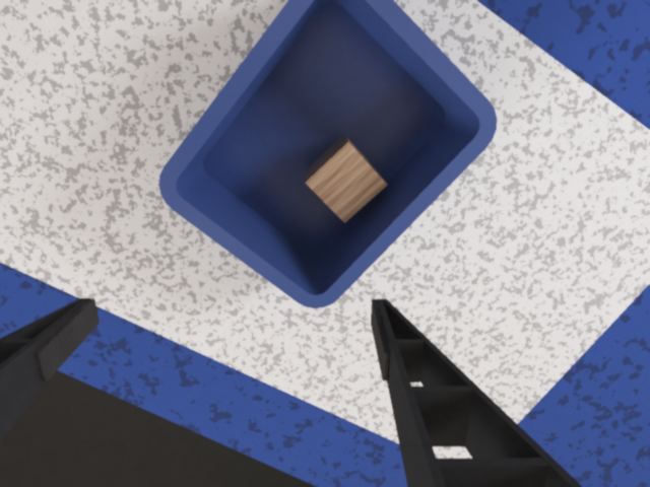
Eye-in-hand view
depth of the bin @ 301,117
No need to be exact. -> 9 inches
Looking at this photo, what's the depth of the cube @ 344,179? No need to be exact. -> 8 inches
Find the distance between the point at 347,180 and the camera. No need to be exact. -> 8 inches
please estimate depth for the point at 263,255
No need to be exact. -> 8 inches
The point at 76,263 vs the point at 354,83: is the first one nearer the camera? Answer yes or no. -> No
Let me know the depth of the point at 640,23. No need to be exact. -> 8 inches
Report the depth value at the point at 456,31. No need to be exact. -> 8 inches
